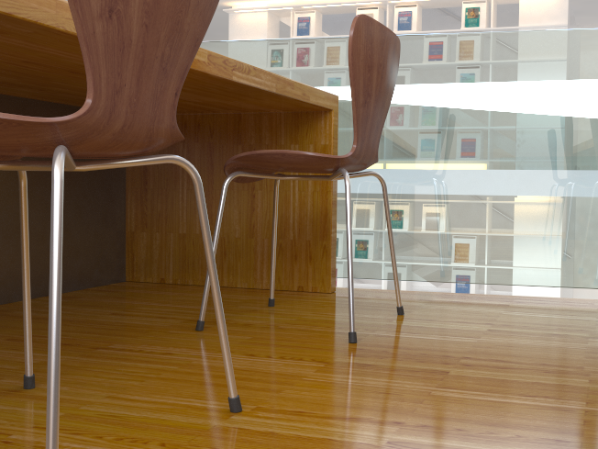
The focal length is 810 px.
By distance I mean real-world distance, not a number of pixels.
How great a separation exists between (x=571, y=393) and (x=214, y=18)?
30.0 ft

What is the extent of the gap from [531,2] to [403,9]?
1310 millimetres

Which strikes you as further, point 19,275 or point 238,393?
point 19,275

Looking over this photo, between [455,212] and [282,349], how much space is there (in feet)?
3.44

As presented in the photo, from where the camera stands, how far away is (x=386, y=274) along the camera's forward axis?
8.41 feet

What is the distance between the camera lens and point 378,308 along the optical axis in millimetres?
2195

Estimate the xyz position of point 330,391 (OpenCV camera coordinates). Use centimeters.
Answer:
(5, 27, 129)

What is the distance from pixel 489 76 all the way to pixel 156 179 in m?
1.11

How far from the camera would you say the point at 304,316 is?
205 centimetres

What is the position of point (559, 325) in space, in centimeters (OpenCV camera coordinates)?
(63, 24, 194)

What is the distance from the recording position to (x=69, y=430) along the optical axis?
1086 millimetres

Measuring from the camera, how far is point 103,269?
2.62m

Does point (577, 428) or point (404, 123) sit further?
point (404, 123)

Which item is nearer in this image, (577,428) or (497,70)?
(577,428)

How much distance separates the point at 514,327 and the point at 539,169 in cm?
69

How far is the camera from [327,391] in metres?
1.29

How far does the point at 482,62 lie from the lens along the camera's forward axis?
8.04 feet

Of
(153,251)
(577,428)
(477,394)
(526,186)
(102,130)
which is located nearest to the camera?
(102,130)

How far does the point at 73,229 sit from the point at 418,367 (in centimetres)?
137

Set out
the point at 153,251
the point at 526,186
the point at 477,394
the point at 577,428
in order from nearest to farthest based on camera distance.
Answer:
the point at 577,428 → the point at 477,394 → the point at 526,186 → the point at 153,251

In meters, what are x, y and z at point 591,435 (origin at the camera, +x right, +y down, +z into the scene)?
(0.39, 0.28, 1.07)

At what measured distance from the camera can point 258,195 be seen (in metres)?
2.56

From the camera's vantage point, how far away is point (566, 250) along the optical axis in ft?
7.89
